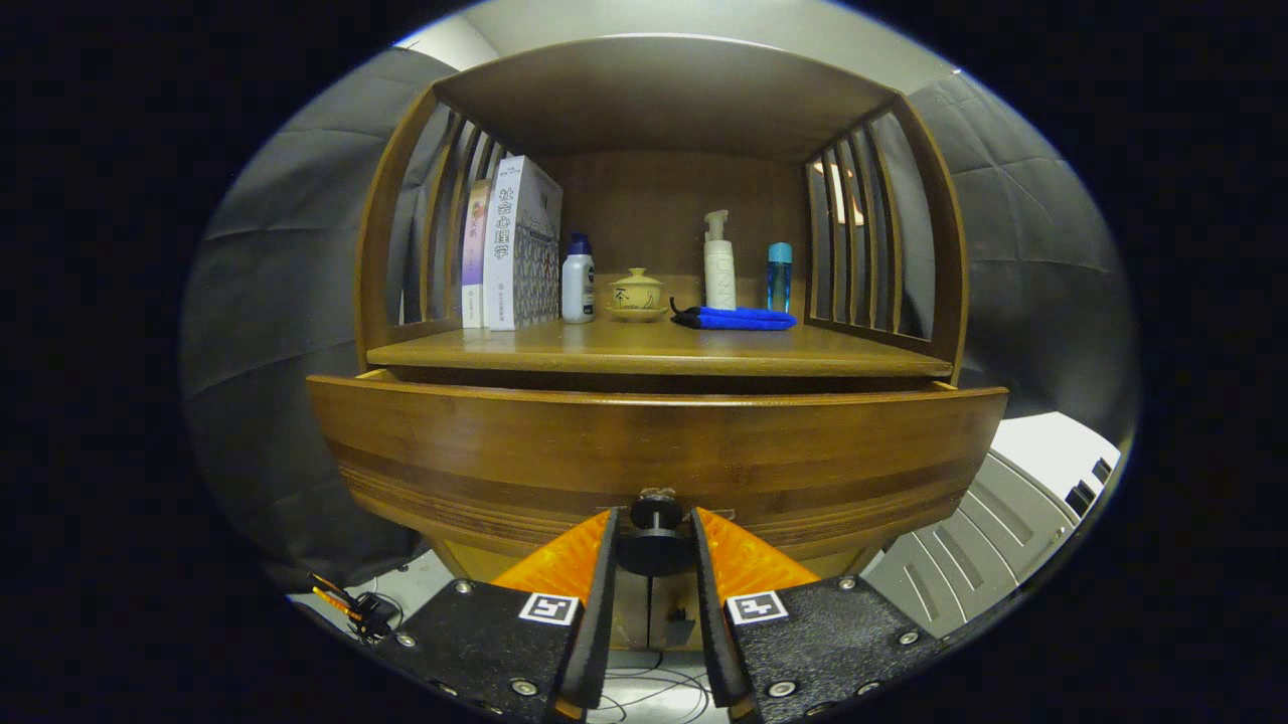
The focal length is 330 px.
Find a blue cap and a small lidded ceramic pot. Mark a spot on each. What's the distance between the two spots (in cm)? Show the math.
Blue cap: pixel (580, 245), depth ≈ 39.3 cm
Small lidded ceramic pot: pixel (636, 294), depth ≈ 41.4 cm
Gap in the image plane ≈ 10.4 cm
Depth gap = 41.4 - 39.3 = 2.1 cm
Total distance = √(gap in the image plane² + depth gap²) = √(10.4² + 2.1²) = 10.6 cm
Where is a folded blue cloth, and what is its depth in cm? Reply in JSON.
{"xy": [736, 318], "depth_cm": 37.8}
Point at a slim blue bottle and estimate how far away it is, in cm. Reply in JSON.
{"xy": [780, 279], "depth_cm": 43.5}
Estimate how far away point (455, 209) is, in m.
0.309
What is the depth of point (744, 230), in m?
0.502
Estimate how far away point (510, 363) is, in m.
0.210
